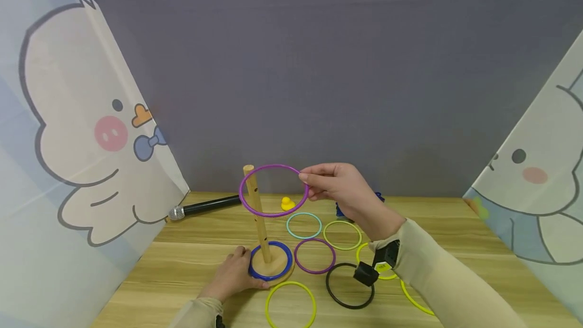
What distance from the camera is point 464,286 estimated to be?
267mm

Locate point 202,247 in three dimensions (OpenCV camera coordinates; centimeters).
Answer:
(-25.3, 26.1, 60.8)

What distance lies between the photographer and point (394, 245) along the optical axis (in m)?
0.281

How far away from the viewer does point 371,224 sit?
0.972 ft

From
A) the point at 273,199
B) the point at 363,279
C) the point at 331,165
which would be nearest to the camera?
the point at 363,279

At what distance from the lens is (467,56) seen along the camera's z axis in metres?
1.473

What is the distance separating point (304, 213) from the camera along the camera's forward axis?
0.717 metres

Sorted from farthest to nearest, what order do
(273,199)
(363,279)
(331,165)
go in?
1. (273,199)
2. (331,165)
3. (363,279)

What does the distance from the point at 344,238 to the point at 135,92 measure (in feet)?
2.311

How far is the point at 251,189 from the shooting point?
40.6 centimetres

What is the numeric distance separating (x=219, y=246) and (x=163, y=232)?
0.196 meters

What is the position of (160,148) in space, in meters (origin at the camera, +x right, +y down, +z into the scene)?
(-0.402, -0.052, 0.656)

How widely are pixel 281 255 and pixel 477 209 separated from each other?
642mm

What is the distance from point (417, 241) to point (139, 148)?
0.644m

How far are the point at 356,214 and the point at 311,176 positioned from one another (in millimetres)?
91

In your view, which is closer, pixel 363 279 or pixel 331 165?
pixel 363 279

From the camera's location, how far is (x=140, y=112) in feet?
1.837

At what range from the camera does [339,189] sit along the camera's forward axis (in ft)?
1.030

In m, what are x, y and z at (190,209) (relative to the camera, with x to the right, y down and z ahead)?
(-0.340, 0.168, 0.719)

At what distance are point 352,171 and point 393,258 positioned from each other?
5.46 inches

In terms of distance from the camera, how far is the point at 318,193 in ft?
1.174
